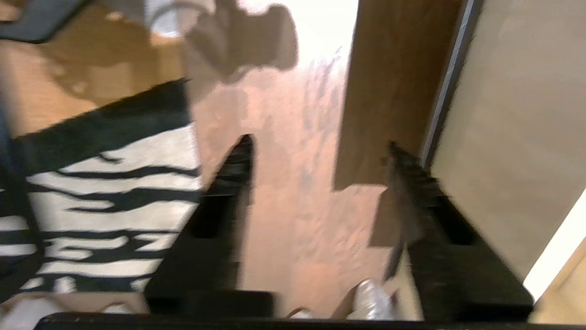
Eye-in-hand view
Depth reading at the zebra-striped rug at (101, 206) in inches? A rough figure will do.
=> 26
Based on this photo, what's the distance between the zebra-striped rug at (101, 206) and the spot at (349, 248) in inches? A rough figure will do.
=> 23
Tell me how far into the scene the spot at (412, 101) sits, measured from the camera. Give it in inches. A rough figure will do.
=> 22
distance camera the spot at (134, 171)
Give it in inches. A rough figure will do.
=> 24
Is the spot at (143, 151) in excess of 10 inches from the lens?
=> yep
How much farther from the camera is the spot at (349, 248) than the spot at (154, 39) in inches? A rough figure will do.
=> 10
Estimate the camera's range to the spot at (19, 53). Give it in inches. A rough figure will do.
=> 20
